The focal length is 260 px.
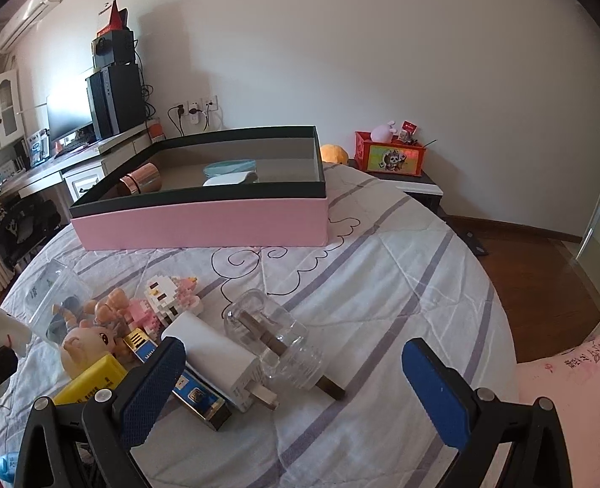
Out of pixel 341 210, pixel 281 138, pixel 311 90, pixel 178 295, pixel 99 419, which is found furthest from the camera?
pixel 311 90

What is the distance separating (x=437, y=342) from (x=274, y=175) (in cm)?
28.8

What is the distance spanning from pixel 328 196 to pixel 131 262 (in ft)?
0.737

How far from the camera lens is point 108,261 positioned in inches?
8.40

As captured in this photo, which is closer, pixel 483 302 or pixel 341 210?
pixel 483 302

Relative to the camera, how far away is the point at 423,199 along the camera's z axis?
111.0cm

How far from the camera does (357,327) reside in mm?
155

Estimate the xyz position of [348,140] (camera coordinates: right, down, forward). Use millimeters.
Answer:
(265, -567, 1322)

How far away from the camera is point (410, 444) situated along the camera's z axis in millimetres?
92

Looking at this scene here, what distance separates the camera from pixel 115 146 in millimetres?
905

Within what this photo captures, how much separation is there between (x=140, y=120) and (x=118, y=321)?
141.1 cm

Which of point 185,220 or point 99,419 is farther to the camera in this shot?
point 185,220

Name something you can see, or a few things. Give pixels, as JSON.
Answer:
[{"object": "clear jar", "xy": [274, 336]}]

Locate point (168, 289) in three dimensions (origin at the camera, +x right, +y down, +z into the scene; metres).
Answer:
(-0.086, 0.028, 0.153)

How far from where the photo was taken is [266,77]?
1.127 metres

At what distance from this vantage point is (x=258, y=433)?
10.3cm

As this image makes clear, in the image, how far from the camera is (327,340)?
148 mm

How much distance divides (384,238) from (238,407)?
18.6 cm
